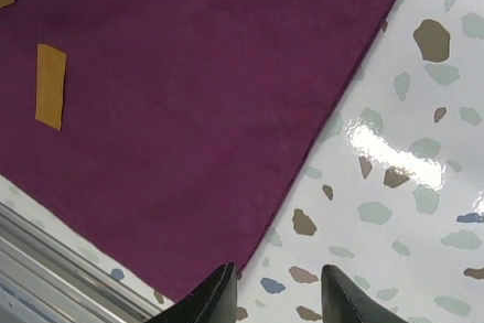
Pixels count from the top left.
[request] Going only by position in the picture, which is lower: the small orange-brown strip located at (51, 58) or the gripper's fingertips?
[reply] The gripper's fingertips are lower in the picture.
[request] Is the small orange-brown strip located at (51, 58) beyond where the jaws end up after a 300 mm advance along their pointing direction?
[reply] No
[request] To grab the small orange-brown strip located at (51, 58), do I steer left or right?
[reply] Left, I think.
